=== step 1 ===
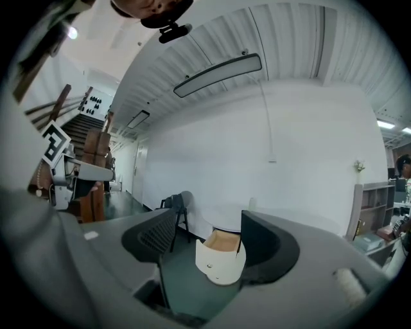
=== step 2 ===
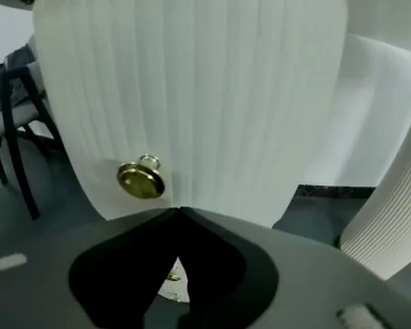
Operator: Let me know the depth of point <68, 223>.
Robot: 0.59 m
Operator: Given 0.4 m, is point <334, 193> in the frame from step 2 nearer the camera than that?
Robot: no
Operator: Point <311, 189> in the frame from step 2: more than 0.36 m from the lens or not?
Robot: yes
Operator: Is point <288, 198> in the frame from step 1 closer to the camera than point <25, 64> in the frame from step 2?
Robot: no
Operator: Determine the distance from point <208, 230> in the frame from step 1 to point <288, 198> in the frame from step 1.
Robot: 1.14 m
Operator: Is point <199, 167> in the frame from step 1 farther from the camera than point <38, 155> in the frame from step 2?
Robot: yes
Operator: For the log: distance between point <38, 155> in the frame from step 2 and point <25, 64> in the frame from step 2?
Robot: 0.62 m
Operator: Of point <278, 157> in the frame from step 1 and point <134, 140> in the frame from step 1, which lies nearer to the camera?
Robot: point <278, 157> in the frame from step 1
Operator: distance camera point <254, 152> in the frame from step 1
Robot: 1.10 m
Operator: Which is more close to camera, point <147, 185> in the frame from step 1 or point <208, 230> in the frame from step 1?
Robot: point <208, 230> in the frame from step 1
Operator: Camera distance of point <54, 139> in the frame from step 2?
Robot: 0.86 m
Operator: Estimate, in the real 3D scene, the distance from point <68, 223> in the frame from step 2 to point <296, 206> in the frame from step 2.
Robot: 1.01 m
